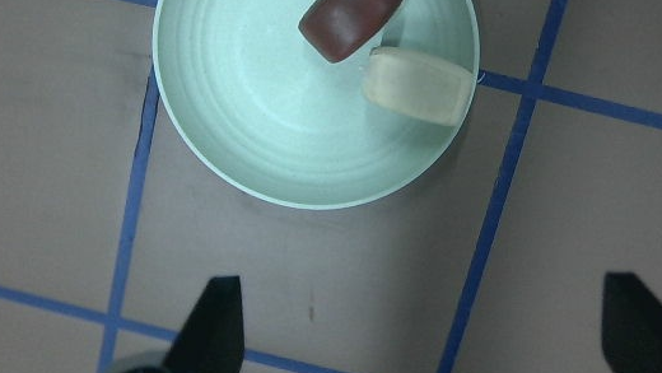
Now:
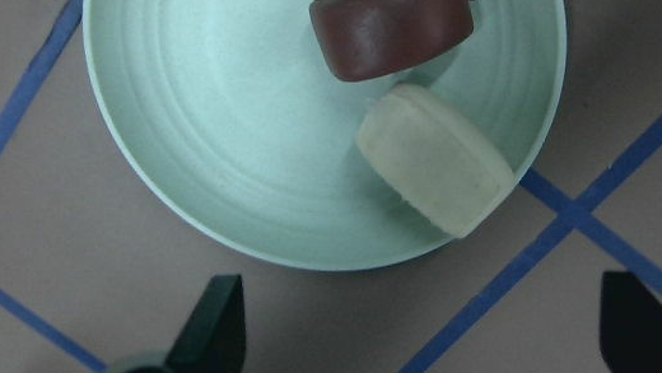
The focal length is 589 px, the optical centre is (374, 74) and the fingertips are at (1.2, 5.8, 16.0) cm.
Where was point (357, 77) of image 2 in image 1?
[345, 54]
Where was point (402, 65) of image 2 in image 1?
[370, 34]
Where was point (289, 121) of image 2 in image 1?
[319, 112]
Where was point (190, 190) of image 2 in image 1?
[275, 186]
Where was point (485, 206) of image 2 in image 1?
[457, 94]
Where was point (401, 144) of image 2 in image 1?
[390, 82]
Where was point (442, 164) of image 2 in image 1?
[420, 82]
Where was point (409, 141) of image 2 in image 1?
[394, 78]
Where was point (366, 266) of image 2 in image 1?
[409, 180]
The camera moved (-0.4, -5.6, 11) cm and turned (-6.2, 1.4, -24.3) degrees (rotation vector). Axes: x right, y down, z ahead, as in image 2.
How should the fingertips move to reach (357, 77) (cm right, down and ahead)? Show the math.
Match in image 1: (345, 54)
Lens distortion: small
Without the rotation = (345, 54) rotated by (6.2, -1.4, 24.3) degrees = (355, -22)
Shift in y = -22 − 77 = -99 px
Pixels from centre = -22 − 74 = -96 px
Depth = (focal length × move down − pixels from centre × move ahead) ÷ shift = (589 × (-5.6) − (-96) × 11) ÷ (-99) = (-3298.4 − (-1056)) ÷ (-99) = -2242.4 ÷ (-99) = 22.7 cm
Right of the camera = (x − centre x) × depth ÷ focal length = (357 − 374) × 22.7 ÷ 589 = -0.7 cm
Down from the camera = (y − centre y) × depth ÷ focal length = (77 − 74) × 22.7 ÷ 589 = 0.1 cm
From the fingertips = (right, down, depth) − fingertips = (-0.7, 0.1, 22.7) − (1.2, 5.8, 16.0) = (-1.9, -5.7, 6.7) cm
Between the fingers? no
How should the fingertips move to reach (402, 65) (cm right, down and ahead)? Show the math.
Match in image 1: (370, 34)
Lens distortion: small
Without the rotation = (370, 34) rotated by (6.2, -1.4, 24.3) degrees = (386, -30)
Shift in y = -30 − 65 = -95 px
Pixels from centre = -30 − 74 = -104 px
Depth = (focal length × move down − pixels from centre × move ahead) ÷ shift = (589 × (-5.6) − (-104) × 11) ÷ (-95) = (-3298.4 − (-1144)) ÷ (-95) = -2154.4 ÷ (-95) = 22.7 cm
Right of the camera = (x − centre x) × depth ÷ focal length = (402 − 374) × 22.7 ÷ 589 = 1.1 cm
Down from the camera = (y − centre y) × depth ÷ focal length = (65 − 74) × 22.7 ÷ 589 = -0.3 cm
From the fingertips = (right, down, depth) − fingertips = (1.1, -0.3, 22.7) − (1.2, 5.8, 16.0) = (-0.1, -6.1, 6.7) cm
Between the fingers? no
